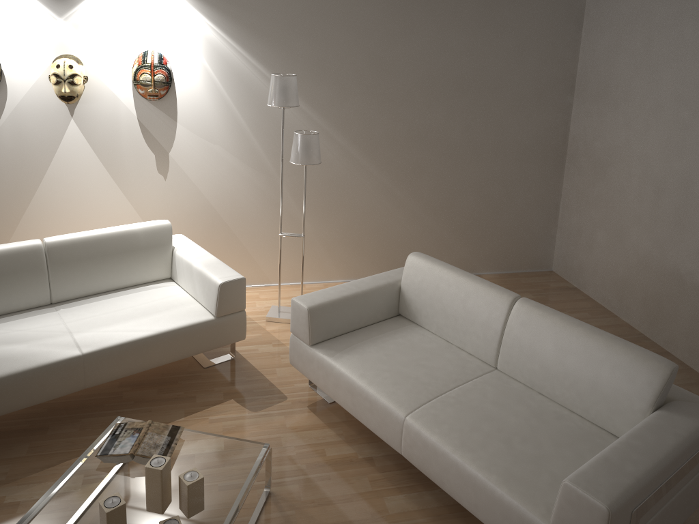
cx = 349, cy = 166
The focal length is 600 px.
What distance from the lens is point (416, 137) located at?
4.65 m

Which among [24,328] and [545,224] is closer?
[24,328]

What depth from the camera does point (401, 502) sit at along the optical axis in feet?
8.34

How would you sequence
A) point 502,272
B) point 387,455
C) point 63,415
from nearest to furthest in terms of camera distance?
1. point 387,455
2. point 63,415
3. point 502,272

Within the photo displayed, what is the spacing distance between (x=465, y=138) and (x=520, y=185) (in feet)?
2.17

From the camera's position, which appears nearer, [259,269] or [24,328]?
[24,328]

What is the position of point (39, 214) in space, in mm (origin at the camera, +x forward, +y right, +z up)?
(4131, -2139, -333)

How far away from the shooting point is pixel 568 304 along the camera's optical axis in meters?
4.54

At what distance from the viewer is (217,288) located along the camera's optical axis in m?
3.27

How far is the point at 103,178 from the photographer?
13.7ft

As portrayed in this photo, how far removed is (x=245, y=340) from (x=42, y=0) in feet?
8.33

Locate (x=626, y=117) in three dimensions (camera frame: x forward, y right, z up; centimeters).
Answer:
(428, 198, 35)

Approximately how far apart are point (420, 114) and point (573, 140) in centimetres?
134

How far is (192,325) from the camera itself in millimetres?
3206

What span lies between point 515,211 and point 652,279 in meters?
1.23

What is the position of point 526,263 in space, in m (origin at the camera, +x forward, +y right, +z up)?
(5.14, 1.52, -0.84)

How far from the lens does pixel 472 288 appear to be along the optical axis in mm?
3025

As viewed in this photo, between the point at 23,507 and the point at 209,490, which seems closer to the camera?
the point at 209,490

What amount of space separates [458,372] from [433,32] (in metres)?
2.59

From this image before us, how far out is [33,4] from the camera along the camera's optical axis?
383 centimetres

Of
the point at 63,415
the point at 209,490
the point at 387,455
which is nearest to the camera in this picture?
the point at 209,490

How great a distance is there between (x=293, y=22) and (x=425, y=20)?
3.26ft

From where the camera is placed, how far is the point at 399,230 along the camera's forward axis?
15.7 ft
